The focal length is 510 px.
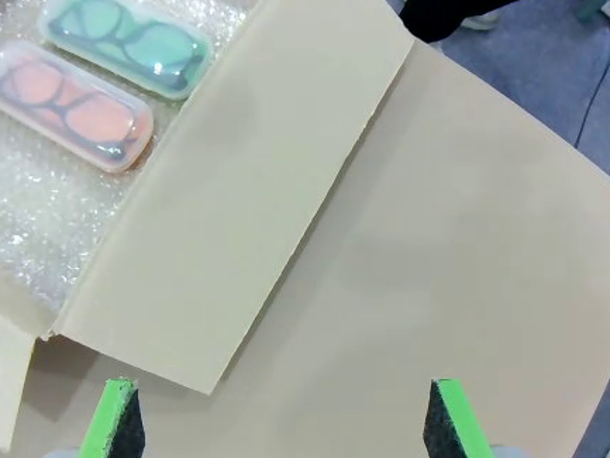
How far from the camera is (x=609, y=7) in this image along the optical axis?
1.539 metres

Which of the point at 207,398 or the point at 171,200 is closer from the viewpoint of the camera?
the point at 171,200

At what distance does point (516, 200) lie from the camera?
1.436 feet

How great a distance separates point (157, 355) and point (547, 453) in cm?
36.1

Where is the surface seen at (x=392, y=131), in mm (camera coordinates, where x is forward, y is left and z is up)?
(431, -75, 85)

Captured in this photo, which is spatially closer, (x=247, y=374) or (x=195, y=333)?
(x=195, y=333)

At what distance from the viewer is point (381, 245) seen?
1.364ft

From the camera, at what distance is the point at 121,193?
0.388 meters

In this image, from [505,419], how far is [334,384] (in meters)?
0.162

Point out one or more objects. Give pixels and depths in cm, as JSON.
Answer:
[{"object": "bare table", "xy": [459, 283], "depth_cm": 42.0}, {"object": "mint green case", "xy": [124, 35], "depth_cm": 38.4}, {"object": "pink case", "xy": [69, 104], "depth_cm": 39.5}]

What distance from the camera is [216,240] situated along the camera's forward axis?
340mm

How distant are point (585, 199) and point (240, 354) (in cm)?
35.7

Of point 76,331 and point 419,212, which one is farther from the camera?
point 419,212

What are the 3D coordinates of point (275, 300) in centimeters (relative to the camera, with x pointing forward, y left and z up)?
(40.0, 2.4, -5.7)

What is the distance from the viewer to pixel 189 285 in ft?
1.095

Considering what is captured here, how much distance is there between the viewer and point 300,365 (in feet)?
1.295

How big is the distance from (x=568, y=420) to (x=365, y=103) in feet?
1.137

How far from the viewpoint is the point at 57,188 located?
0.383m
